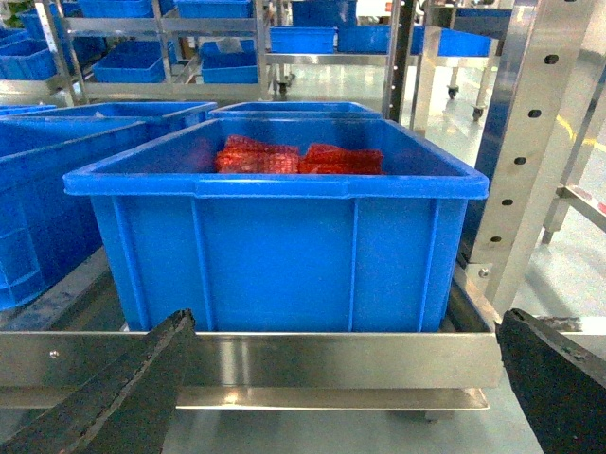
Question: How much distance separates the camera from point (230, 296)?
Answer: It's 35.4 centimetres away.

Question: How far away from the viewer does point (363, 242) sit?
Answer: About 32.7 centimetres from the camera.

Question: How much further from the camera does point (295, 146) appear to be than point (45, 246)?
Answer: The gap is 27.2 centimetres.

